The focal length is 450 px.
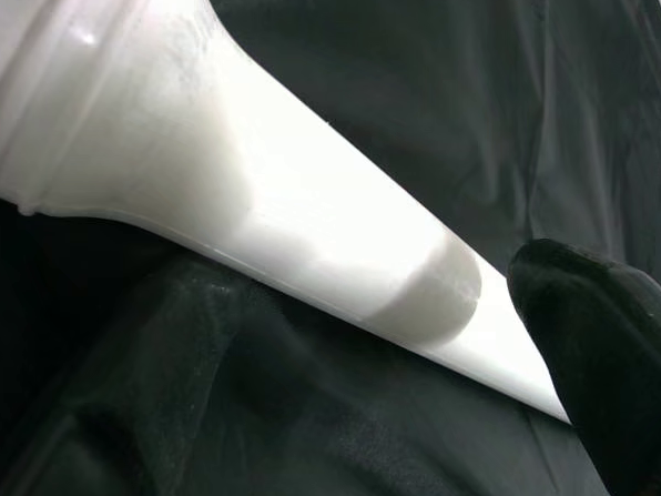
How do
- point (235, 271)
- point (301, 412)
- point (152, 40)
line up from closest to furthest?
point (152, 40) < point (235, 271) < point (301, 412)

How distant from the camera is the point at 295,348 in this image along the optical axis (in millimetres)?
112

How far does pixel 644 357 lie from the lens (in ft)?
0.196

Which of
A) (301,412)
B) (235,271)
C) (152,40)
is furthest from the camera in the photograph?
(301,412)

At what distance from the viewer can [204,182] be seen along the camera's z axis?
7.1cm

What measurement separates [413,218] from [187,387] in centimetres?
5.9

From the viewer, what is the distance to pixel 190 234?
78 mm

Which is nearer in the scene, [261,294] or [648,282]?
[648,282]

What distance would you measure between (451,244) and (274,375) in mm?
54

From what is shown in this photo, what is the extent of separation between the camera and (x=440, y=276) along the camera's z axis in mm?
105

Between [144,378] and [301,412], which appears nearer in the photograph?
[144,378]

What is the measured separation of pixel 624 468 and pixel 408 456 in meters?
0.078

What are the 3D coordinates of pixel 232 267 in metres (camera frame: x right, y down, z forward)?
(-0.018, 0.004, 0.081)

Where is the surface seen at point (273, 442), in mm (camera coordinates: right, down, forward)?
(-14, 46, 108)

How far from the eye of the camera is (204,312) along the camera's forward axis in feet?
0.245

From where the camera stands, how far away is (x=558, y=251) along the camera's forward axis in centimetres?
8.6

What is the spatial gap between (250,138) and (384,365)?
0.079m

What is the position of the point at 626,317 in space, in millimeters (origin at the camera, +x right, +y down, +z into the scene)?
(43, 10, 64)

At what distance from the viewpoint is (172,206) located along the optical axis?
7.3 centimetres

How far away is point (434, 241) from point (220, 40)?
0.064 m

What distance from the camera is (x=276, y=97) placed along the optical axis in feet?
0.250

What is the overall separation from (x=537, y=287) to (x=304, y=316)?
0.178ft
